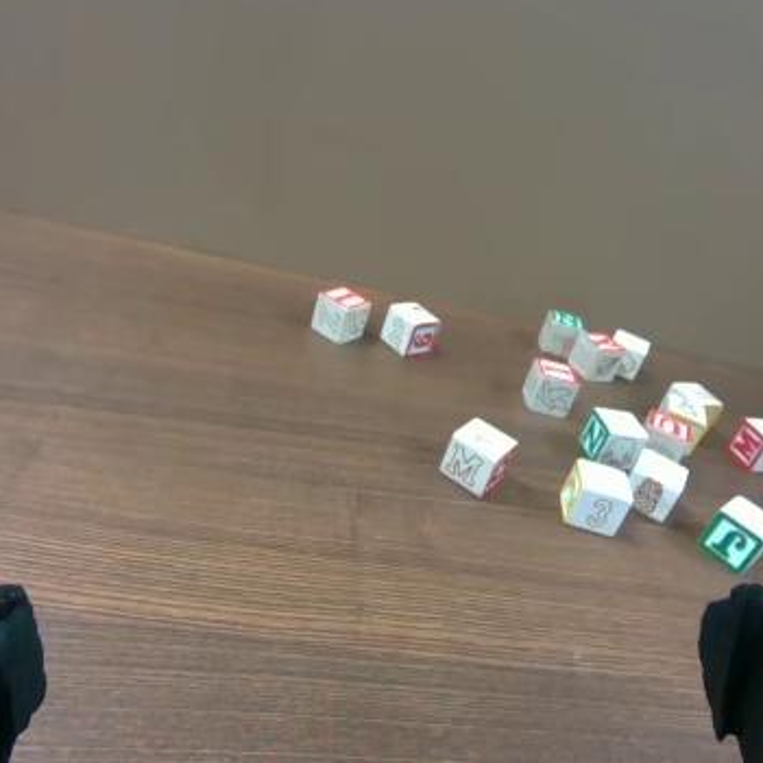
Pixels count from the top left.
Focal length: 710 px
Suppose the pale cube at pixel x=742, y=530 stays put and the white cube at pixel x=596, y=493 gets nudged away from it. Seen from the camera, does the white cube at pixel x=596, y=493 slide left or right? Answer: Left.
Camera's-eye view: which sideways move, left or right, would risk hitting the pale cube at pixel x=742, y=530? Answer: Right.
